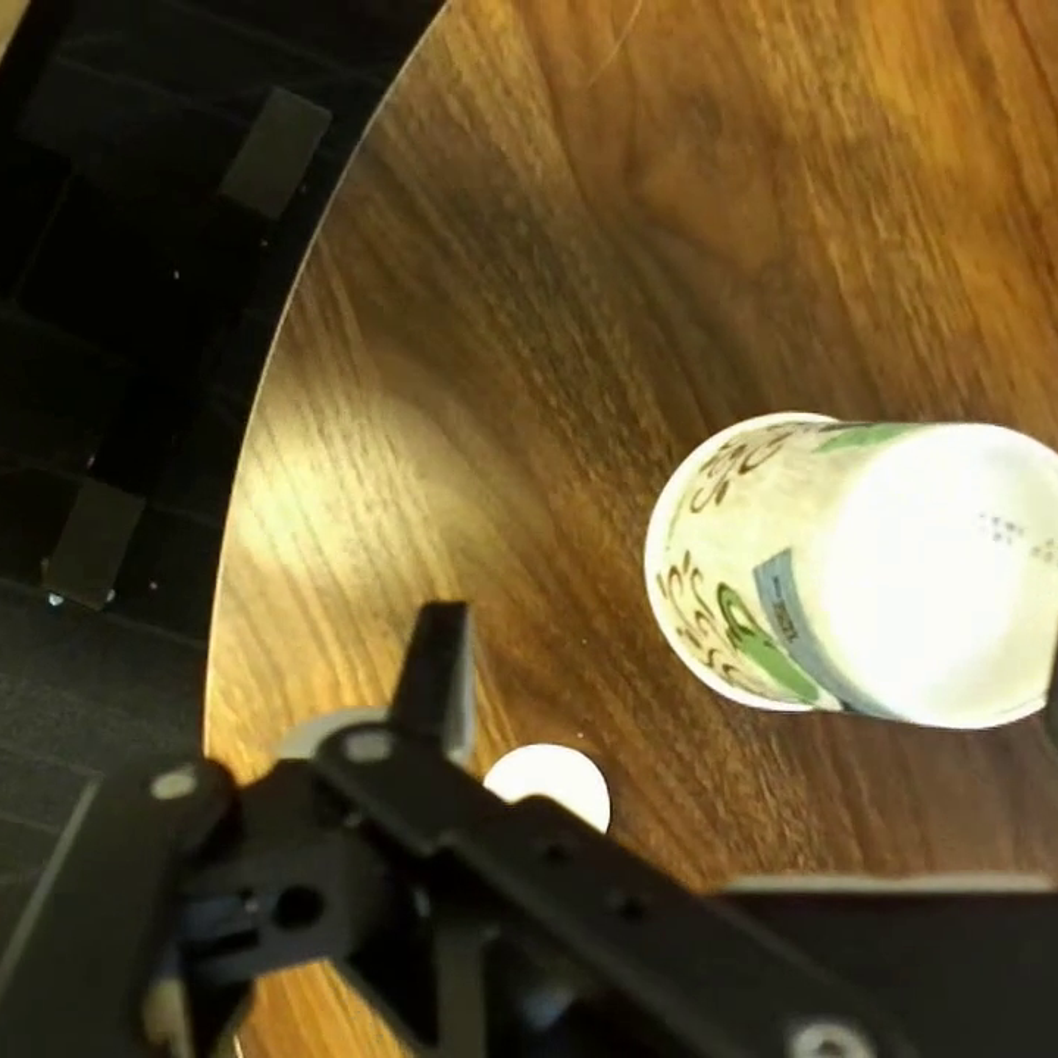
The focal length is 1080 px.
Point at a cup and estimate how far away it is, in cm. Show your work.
Pixel: (877, 548)
Endpoints: (860, 713), (884, 424)
Span in pixels = √((884 − 860)² + (713 − 424)²) = 290 px
Actual span ≈ 5.9 cm
Distance from the camera = focal length × actual span / span in pixels = 1080 × 5.9 / 290 = 22.0 cm
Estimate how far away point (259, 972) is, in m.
0.116
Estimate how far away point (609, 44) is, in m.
0.319
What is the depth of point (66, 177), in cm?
69.5
